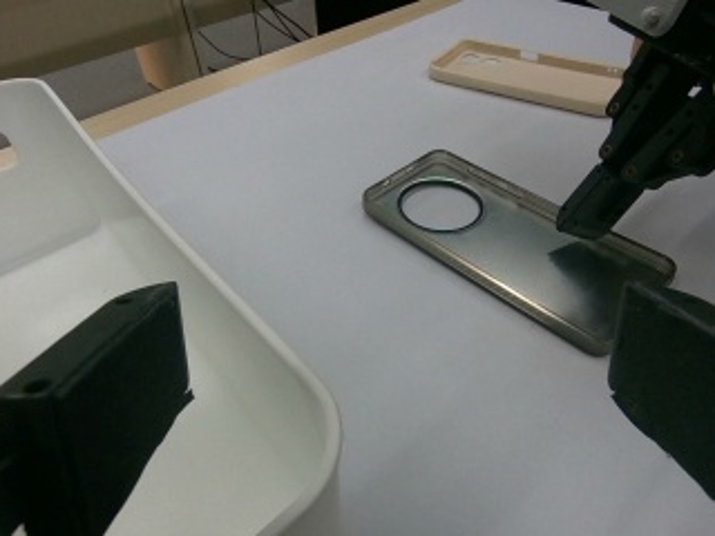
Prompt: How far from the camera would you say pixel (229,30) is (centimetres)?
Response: Approximately 220.6 cm.

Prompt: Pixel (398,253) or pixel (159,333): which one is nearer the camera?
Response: Pixel (159,333), I think.

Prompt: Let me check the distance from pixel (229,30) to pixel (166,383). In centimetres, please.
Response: Best guess: 245.9 cm.

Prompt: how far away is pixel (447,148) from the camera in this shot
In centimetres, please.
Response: Approximately 35.5 cm.

